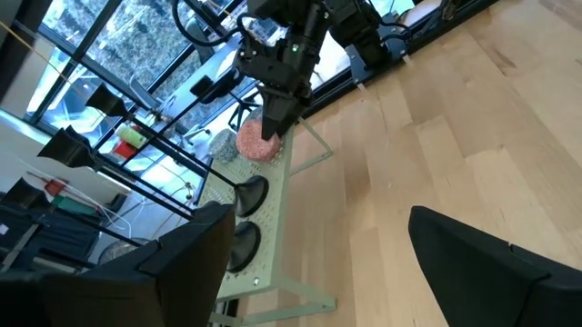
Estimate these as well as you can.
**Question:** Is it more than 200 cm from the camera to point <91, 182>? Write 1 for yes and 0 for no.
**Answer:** 1

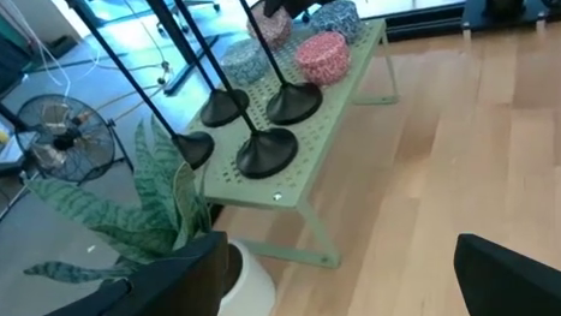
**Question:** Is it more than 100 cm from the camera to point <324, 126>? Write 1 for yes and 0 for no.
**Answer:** 0

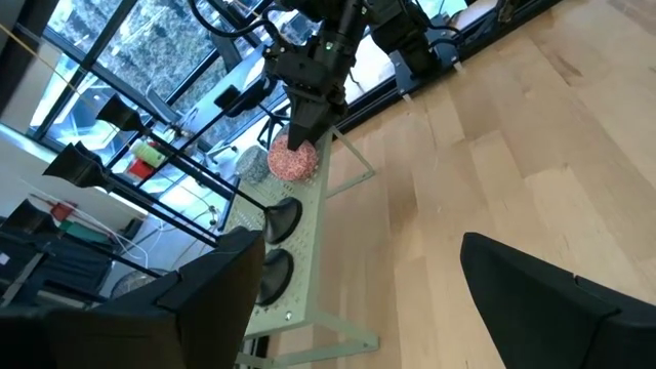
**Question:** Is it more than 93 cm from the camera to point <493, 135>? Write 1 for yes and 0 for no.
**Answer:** 0

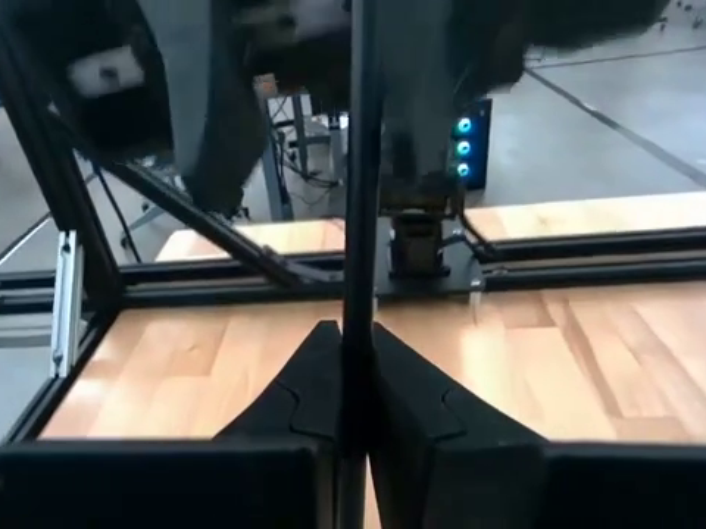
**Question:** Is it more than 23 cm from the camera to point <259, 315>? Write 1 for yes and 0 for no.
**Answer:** 1

